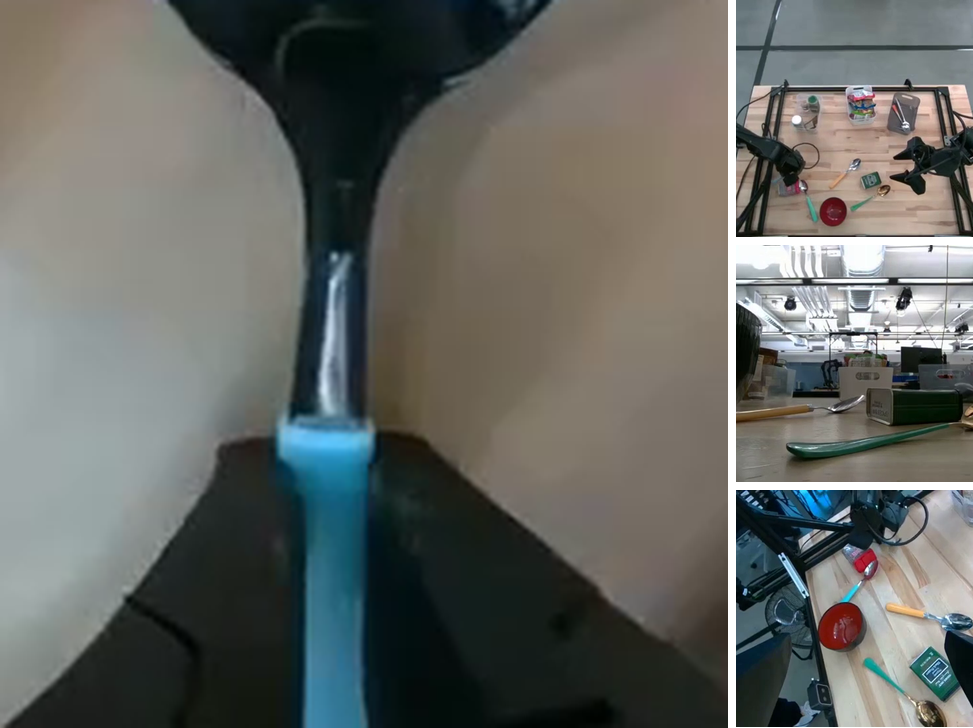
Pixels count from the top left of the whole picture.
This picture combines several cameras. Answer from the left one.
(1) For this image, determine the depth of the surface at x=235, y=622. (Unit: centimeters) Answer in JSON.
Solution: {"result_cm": 7}
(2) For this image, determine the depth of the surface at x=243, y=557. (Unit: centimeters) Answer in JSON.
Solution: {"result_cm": 8}
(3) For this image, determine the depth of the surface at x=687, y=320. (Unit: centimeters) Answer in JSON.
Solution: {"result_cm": 11}
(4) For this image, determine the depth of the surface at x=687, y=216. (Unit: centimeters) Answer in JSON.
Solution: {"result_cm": 10}
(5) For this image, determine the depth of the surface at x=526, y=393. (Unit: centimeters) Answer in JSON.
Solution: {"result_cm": 11}
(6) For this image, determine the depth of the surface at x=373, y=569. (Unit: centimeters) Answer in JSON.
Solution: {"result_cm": 8}
